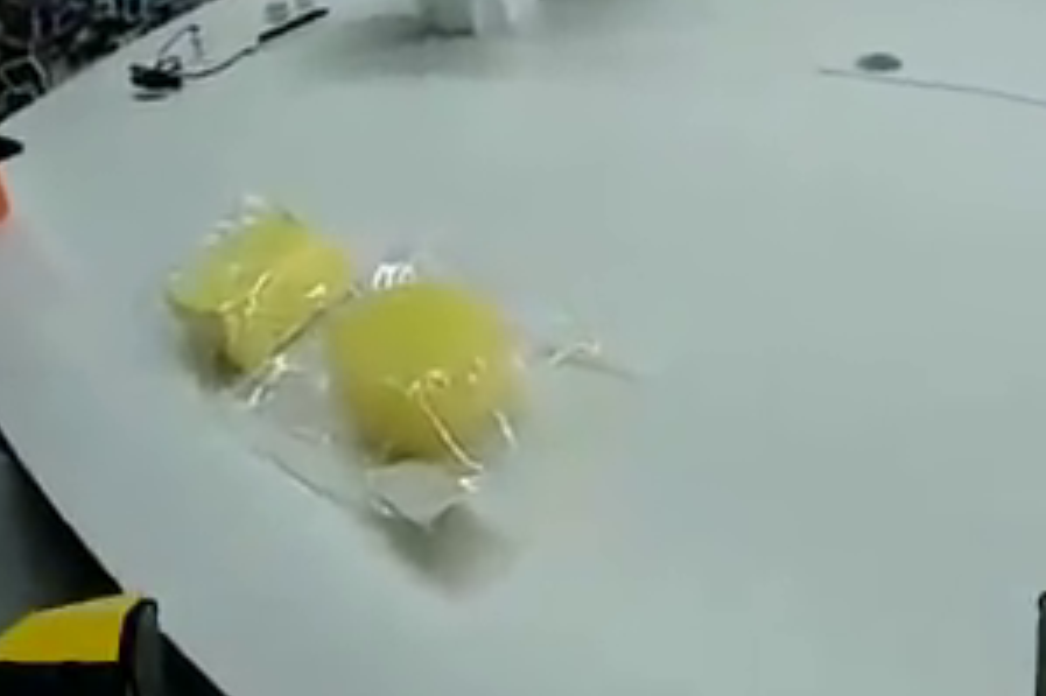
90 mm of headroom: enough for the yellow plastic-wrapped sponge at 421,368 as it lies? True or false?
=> true
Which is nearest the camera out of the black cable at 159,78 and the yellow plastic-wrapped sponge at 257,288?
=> yellow plastic-wrapped sponge
